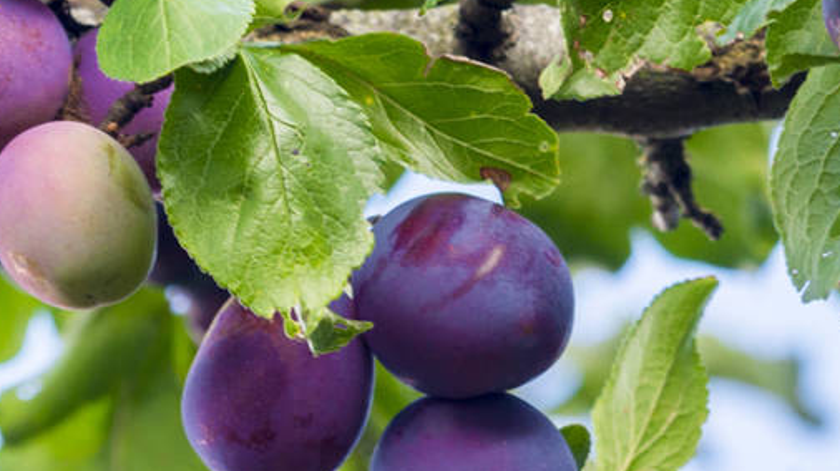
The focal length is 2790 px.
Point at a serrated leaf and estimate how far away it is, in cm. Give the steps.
Pixel: (269, 178)
Endpoints: (234, 57), (306, 305)
Span in the image = √((306 - 234)² + (305 - 57)²) = 258 px
True span ≈ 4.8 cm
Distance = focal length × true span / span in the image = 2790 × 4.8 / 258 = 51.9 cm
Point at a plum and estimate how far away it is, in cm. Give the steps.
Pixel: (465, 296)
Endpoints: (367, 259), (568, 334)
Span in the image = √((568 - 367)² + (334 - 259)²) = 215 px
True span ≈ 4.2 cm
Distance = focal length × true span / span in the image = 2790 × 4.2 / 215 = 54.5 cm
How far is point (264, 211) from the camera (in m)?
0.51
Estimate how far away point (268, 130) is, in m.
0.52
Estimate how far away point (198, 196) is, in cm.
51.4
